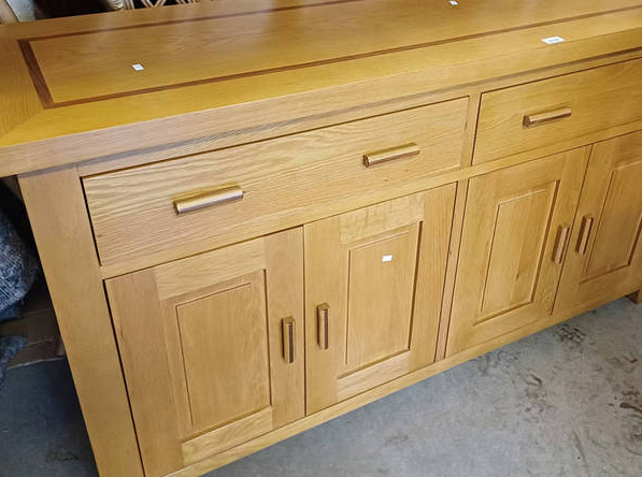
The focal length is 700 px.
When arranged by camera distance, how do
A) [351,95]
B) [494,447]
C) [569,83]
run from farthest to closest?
[494,447] > [569,83] > [351,95]

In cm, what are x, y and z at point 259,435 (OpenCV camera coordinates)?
(-12, 39, 141)

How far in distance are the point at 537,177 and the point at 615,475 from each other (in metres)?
0.66

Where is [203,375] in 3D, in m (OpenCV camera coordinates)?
(-0.21, 0.24, 1.26)

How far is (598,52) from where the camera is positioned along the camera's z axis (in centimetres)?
125

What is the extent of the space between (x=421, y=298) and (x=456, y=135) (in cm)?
37

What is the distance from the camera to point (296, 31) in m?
1.23

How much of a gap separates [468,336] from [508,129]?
1.73 feet

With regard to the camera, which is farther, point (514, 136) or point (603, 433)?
point (603, 433)

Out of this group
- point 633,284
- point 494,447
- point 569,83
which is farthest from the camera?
point 633,284

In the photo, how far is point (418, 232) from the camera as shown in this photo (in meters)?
1.33

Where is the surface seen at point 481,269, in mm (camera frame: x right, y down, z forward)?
(341, 65, 1479)

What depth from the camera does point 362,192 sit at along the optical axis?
47.3 inches

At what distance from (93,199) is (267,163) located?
0.84 ft

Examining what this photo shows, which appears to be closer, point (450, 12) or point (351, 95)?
point (351, 95)

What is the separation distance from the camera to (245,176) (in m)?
1.07

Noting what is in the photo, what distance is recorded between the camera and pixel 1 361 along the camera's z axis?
1.69 meters

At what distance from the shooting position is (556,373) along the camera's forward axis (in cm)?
169

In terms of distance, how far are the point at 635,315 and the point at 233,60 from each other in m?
1.33

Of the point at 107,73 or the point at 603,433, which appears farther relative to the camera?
the point at 603,433

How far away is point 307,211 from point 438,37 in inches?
15.2

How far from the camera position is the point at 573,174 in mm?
1439

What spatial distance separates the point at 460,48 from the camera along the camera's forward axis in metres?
1.17
